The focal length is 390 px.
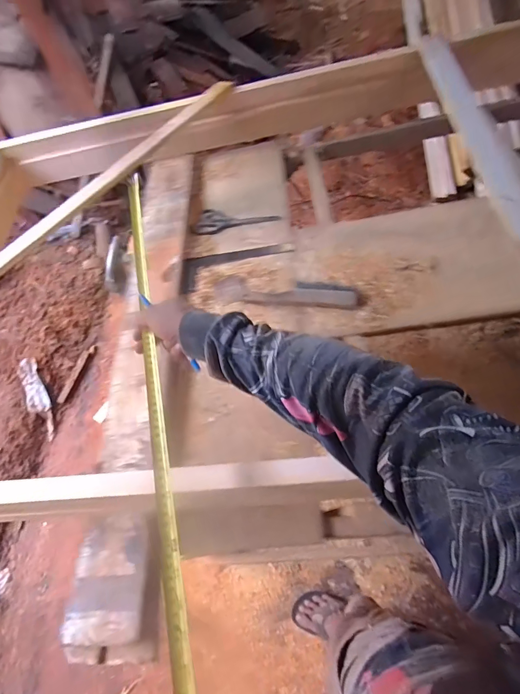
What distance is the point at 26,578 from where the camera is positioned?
4.648 ft

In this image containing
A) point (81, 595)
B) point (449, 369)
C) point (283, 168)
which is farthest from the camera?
point (449, 369)

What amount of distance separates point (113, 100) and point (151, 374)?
2.459m

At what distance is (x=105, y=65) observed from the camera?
221.9 centimetres

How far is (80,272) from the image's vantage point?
211.3 centimetres

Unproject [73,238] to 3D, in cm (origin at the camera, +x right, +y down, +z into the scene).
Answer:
(-103.0, -59.5, 217.0)

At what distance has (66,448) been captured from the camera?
1.618m

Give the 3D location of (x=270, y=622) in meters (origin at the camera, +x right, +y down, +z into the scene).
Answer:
(0.030, 0.826, 1.183)

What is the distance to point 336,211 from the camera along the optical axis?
6.857 ft

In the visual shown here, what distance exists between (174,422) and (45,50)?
229.7 centimetres

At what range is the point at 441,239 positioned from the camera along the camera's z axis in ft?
2.701

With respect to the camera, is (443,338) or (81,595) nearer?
(81,595)

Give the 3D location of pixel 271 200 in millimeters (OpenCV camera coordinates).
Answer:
(29, -364, 982)

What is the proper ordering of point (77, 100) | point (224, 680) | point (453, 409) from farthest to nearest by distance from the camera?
point (77, 100) > point (224, 680) > point (453, 409)

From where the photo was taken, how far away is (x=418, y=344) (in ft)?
4.936

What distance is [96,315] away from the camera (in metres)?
2.043

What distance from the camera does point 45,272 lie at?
2108 mm

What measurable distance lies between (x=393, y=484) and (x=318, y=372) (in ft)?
0.376

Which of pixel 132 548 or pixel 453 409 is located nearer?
pixel 453 409

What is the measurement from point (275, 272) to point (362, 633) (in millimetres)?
648

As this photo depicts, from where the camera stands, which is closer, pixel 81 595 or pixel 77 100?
pixel 81 595

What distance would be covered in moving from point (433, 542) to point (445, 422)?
7.8 centimetres

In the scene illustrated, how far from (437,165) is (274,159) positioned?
52.24 inches
